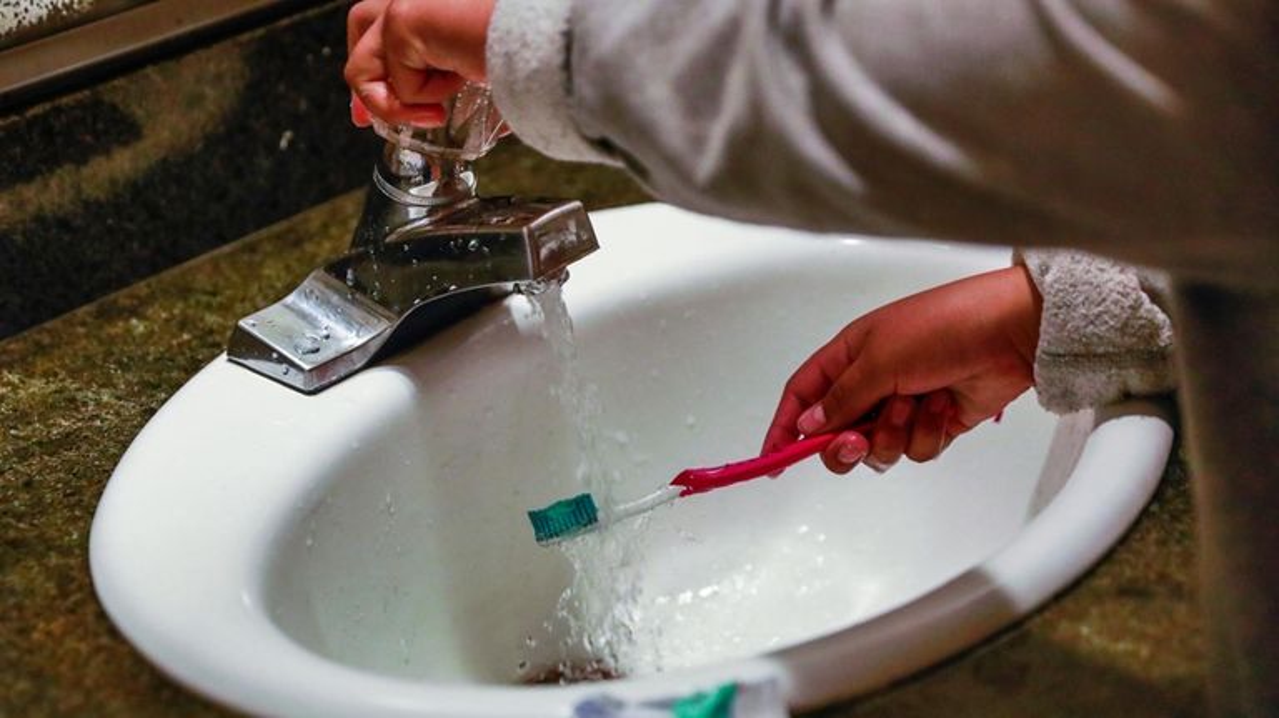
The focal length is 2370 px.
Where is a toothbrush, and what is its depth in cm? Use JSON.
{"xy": [681, 485], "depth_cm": 88.6}
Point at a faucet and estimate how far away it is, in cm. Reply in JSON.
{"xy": [413, 255], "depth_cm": 89.0}
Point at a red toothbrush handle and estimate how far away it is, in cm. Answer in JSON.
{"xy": [750, 467], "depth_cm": 87.1}
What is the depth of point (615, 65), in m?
0.676
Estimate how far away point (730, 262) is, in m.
0.974
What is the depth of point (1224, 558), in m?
0.699
